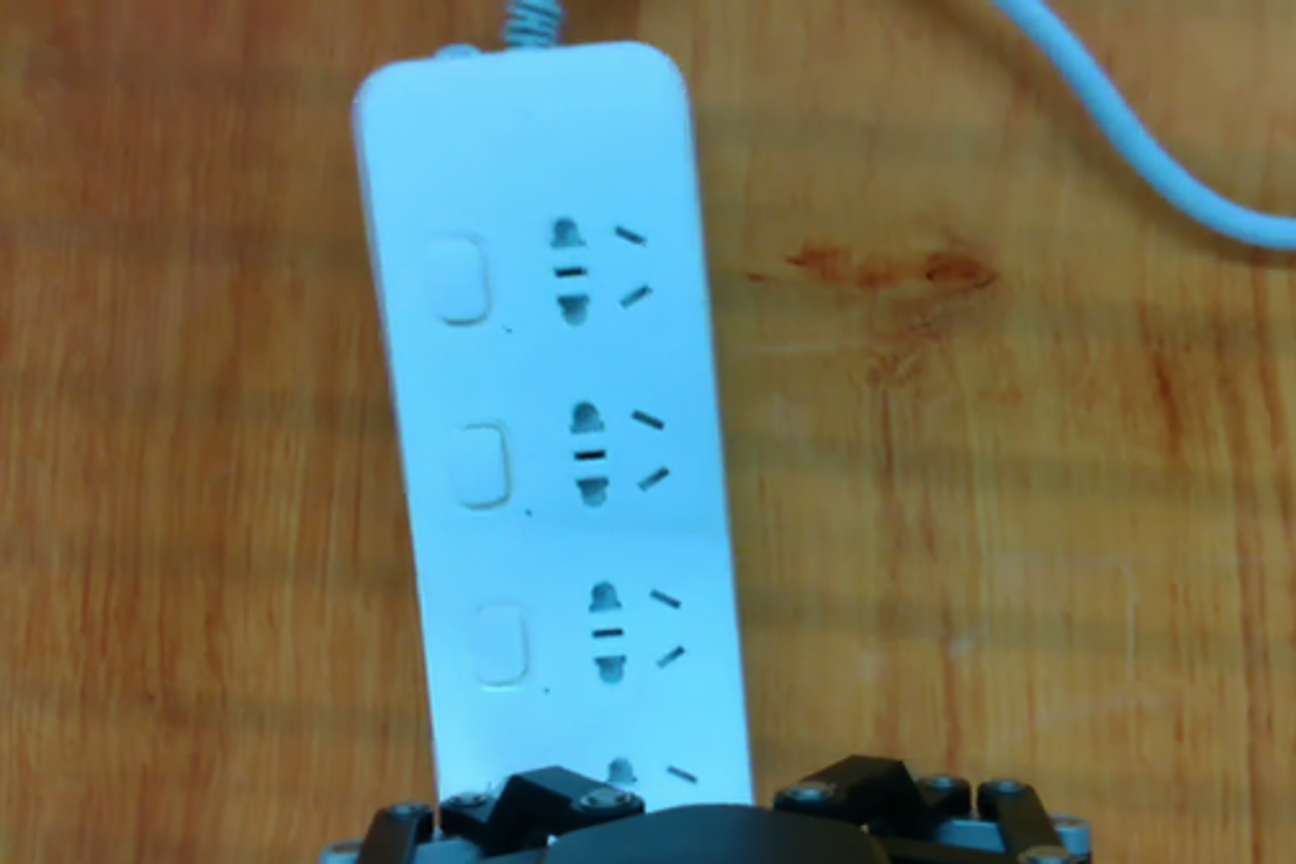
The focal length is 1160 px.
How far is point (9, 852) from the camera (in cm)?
31.0
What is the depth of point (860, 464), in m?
0.298
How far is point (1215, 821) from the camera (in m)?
0.304
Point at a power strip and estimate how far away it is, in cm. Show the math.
Pixel: (528, 145)
Edges: (401, 447), (719, 416)
Size in pixels = √((719 − 401)² + (447 − 416)²) = 320 px
True size ≈ 7.4 cm
Distance = focal length × true size / size in pixels = 1160 × 7.4 / 320 = 26.8 cm
